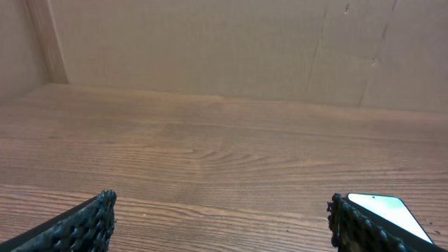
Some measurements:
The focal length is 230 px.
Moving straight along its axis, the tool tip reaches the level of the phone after 15.0 cm.
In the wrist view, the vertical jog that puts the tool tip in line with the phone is 15.4 cm down.
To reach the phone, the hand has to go right.
